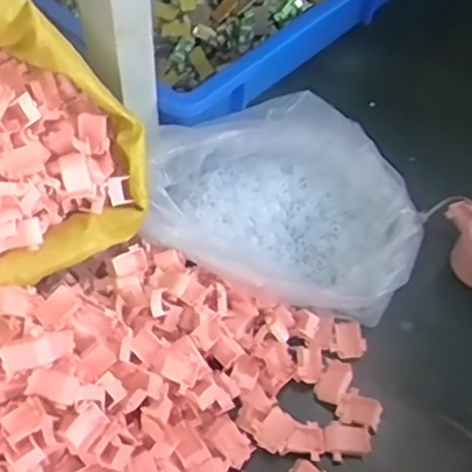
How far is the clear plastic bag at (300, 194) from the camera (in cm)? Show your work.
Edges: (155, 135), (419, 250)
Actual size ≈ 24.6 cm
Apparent size = √((419 - 155)² + (250 - 135)²) = 288 px
Focal length ≈ 670 px
Depth = focal length × actual size / apparent size = 670 × 24.6 / 288 = 57.2 cm
